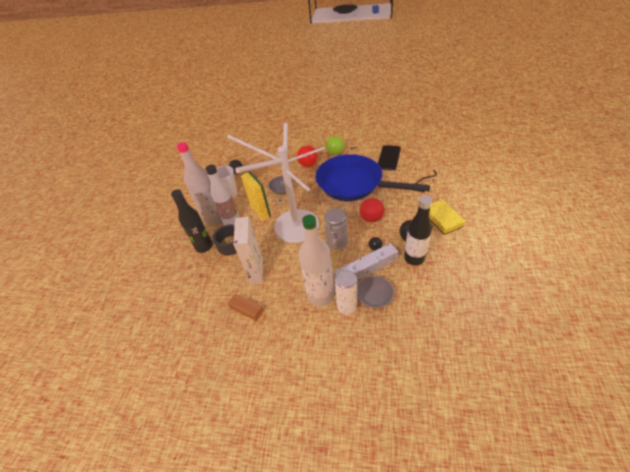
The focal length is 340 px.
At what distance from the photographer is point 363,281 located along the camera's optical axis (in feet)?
3.098

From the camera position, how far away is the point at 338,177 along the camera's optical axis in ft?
4.218

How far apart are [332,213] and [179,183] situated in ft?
2.323

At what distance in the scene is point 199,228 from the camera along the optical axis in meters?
1.036

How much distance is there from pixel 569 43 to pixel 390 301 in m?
1.953

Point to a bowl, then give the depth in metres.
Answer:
(375, 291), 0.944 metres

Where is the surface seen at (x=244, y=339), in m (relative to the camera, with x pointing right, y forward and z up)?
(-0.183, 0.890, -0.270)

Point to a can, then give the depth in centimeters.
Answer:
[346, 292], 82.4 centimeters

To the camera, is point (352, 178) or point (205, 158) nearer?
point (352, 178)

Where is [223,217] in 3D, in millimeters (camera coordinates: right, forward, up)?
(-302, 1136, 60)

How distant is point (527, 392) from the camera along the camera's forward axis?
2.444ft

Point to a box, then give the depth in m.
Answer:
(248,250), 0.887 m

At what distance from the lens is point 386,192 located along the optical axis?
47.73 inches

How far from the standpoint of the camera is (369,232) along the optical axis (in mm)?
1094

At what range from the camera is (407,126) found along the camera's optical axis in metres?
1.476

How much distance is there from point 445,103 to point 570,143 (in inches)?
20.66

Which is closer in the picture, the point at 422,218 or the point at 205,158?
the point at 422,218

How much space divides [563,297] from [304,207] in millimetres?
790

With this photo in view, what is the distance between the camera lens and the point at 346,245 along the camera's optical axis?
1057 mm

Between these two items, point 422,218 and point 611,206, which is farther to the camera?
point 611,206
